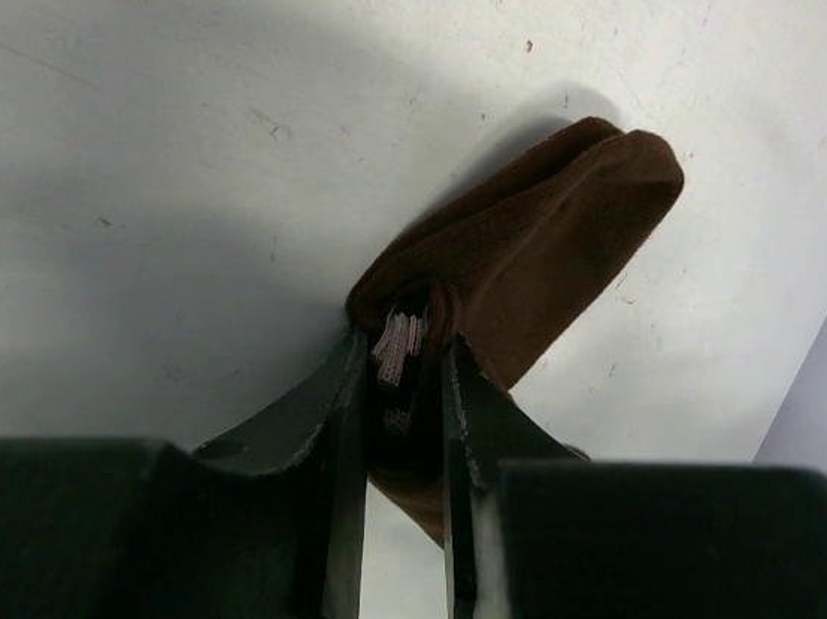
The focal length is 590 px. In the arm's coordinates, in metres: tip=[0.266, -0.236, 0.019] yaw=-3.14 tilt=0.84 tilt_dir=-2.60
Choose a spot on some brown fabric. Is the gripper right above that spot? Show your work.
Brown fabric: pixel (566, 196)
Spot straight below the gripper: (380, 323)
Offset right in the picture ≈ 0.045 m
Offset up in the picture ≈ 0.032 m
Picture right, in the arm's axes = (cos(yaw), sin(yaw)) = (cos(-3.14), sin(-3.14)) = (-1.000, -0.002)
Picture up, in the arm's axes = (-sin(yaw), cos(yaw)) = (0.002, -1.000)
Move = offset right * picture right + offset up * picture up = 0.045 * (-1.000, -0.002) + 0.032 * (0.002, -1.000) = (-0.045, -0.032) m
Target = tip + move = (0.266, -0.236) + (-0.045, -0.032) = (0.221, -0.268) m
Length of the move = sqrt((-0.045)^2 + (-0.032)^2) = 0.055 m
Lined up (within 0.02 m)? 0.055 >= 0.02, so no
